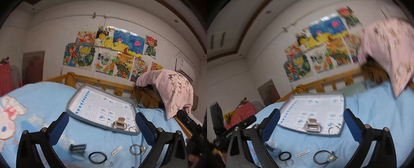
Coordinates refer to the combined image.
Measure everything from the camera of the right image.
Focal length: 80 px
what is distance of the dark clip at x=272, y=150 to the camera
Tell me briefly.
Roughly 23.1 centimetres from the viewpoint.
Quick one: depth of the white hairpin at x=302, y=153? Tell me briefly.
20.1 centimetres or so.
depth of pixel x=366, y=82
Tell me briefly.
About 79.9 centimetres.
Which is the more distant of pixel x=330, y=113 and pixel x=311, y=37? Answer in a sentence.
Pixel x=311, y=37 is the more distant one.
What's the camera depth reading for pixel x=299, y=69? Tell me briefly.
Looks like 125.0 centimetres.
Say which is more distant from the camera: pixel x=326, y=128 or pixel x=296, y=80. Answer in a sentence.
That would be pixel x=296, y=80.
